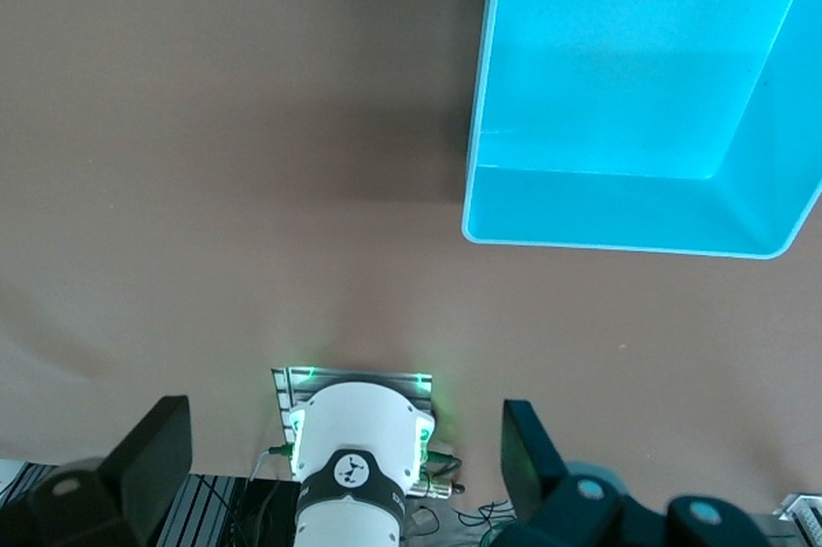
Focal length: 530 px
the move, not forward, that aims the claw at the turquoise bin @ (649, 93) in centimeters? right: 22.5; up: 13.0
tcp to the turquoise bin along the approach axis, how far
Answer in centimeters. 27.6
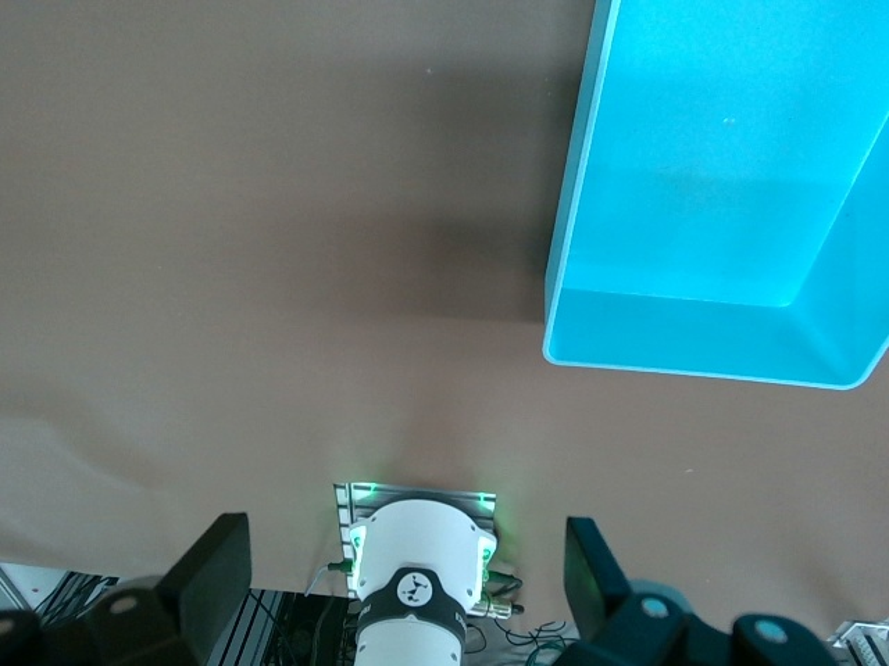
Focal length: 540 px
the move, not forward, that aims the claw at the turquoise bin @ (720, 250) in centimeters? right: 24.0; up: 9.7
tcp to the turquoise bin along the approach axis, how far
Answer in centimeters. 29.2
